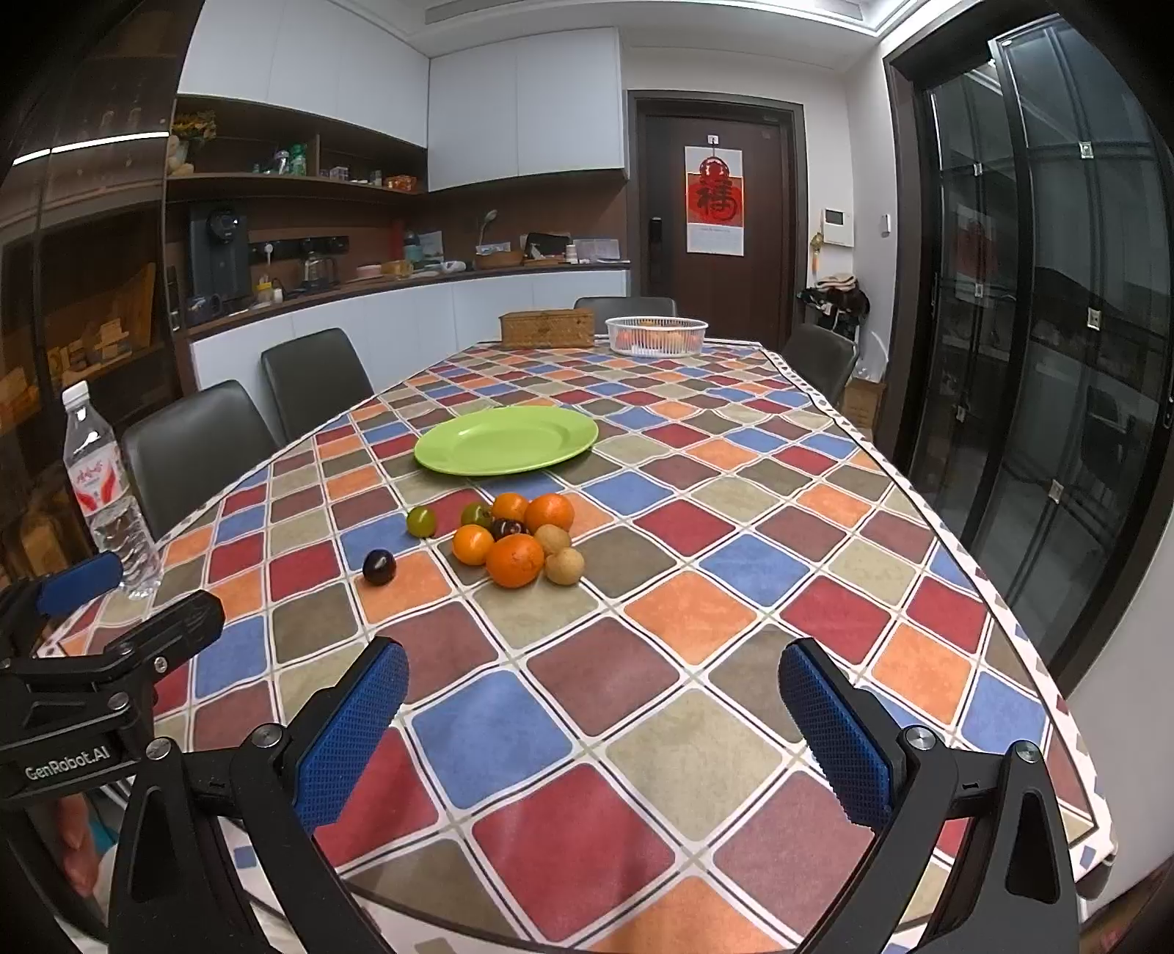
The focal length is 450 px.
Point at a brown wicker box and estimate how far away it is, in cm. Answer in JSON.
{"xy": [564, 326], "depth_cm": 113.6}
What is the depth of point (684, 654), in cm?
25.7
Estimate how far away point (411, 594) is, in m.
0.307
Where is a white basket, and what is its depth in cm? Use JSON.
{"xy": [637, 336], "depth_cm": 99.0}
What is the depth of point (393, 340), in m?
1.608
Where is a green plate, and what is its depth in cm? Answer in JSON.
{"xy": [491, 442], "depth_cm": 54.8}
